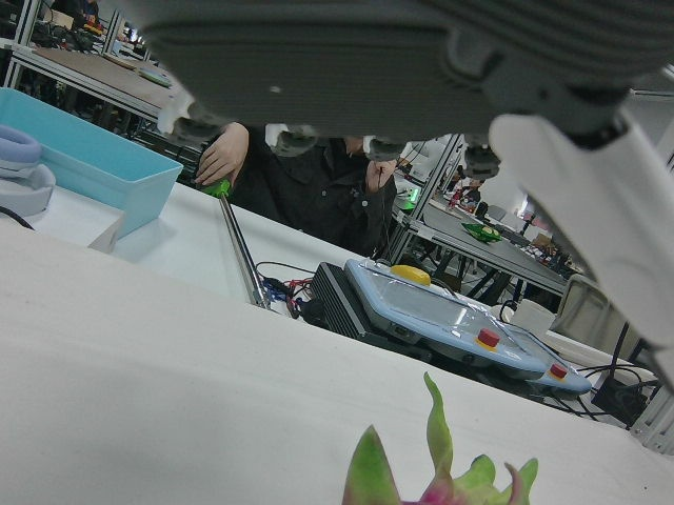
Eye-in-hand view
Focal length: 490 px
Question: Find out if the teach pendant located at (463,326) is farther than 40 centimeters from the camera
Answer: yes

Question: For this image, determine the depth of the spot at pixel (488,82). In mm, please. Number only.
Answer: 79

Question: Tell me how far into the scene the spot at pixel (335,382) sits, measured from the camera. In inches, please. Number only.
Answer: 17.8

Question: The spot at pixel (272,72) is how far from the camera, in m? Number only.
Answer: 0.087

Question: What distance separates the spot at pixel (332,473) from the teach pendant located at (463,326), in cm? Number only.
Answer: 45.6

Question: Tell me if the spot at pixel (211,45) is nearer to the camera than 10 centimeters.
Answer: yes

